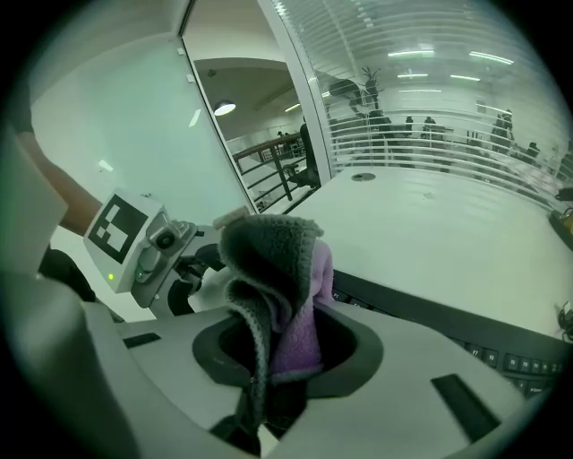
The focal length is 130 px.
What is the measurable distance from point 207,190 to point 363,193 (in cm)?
120.7

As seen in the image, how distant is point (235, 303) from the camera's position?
68mm

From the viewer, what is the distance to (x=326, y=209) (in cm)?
26.5

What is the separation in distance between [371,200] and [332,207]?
80 mm

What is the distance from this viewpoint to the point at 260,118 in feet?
9.586

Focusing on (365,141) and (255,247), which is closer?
(255,247)

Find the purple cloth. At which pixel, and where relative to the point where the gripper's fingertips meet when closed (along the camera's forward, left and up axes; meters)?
(300, 345), offset (-0.039, -0.014, -0.018)

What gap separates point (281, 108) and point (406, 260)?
14.872ft

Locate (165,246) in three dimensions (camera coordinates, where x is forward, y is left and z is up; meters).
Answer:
(0.102, 0.118, -0.015)

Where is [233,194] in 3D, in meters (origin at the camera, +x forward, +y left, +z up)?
(1.195, 0.523, 0.330)

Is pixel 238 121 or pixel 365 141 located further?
pixel 238 121

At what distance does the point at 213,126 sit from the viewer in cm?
89.5

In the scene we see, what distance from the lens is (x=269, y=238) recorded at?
0.064m

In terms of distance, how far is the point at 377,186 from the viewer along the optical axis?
27.6cm

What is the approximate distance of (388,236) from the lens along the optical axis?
0.537ft

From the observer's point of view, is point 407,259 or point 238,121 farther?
point 238,121

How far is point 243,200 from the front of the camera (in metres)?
1.258
